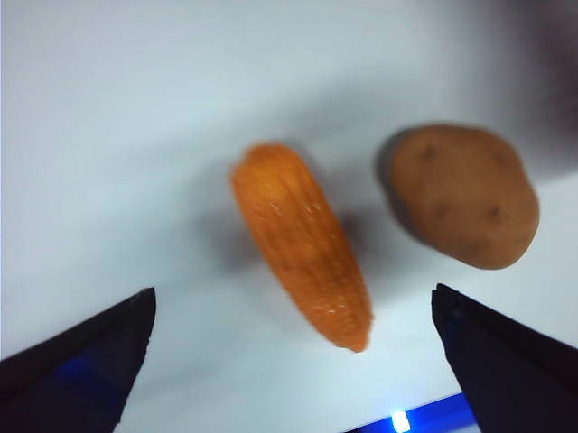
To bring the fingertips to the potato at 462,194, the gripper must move 8 centimeters to the right, 1 centimeter up and 8 centimeters forward.
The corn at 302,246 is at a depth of 22 centimeters.
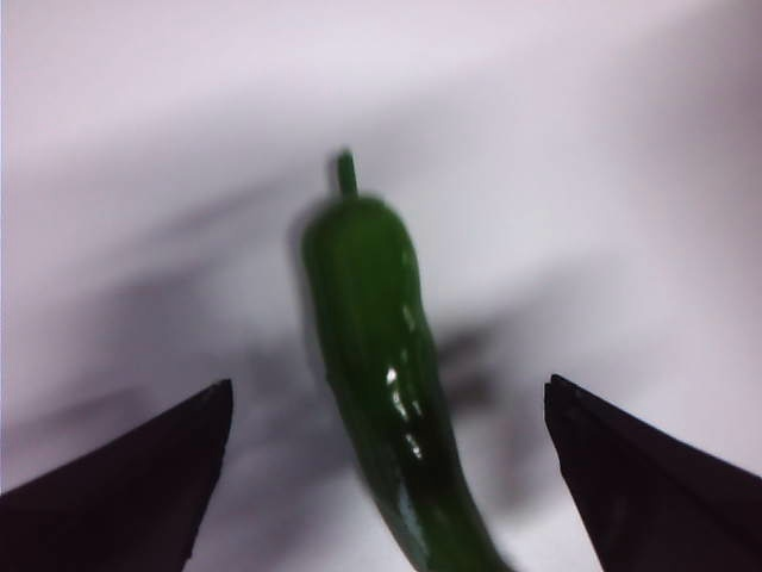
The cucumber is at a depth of 15 centimeters.
